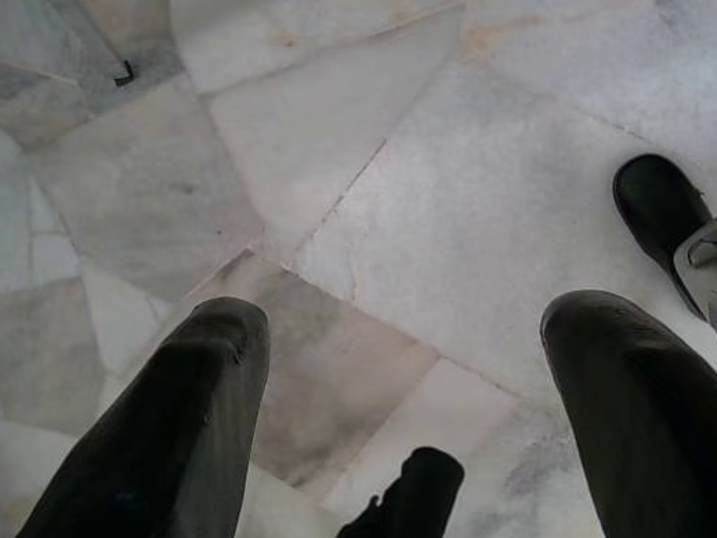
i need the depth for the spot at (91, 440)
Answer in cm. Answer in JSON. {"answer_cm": 6.7}
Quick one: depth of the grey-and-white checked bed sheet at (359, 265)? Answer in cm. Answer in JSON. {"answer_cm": null}
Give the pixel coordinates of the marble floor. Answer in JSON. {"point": [481, 166]}
